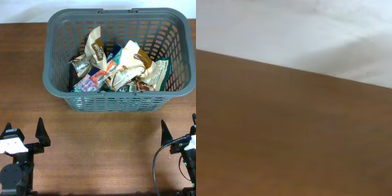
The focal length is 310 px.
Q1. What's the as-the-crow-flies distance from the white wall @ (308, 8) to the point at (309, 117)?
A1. approximately 22.5 cm

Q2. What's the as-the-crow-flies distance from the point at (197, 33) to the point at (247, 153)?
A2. approximately 37.3 cm

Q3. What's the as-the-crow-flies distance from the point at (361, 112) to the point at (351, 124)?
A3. approximately 4.6 cm

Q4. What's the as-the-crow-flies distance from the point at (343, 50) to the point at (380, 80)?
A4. approximately 9.5 cm

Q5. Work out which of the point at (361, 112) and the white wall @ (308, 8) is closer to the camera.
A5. the point at (361, 112)

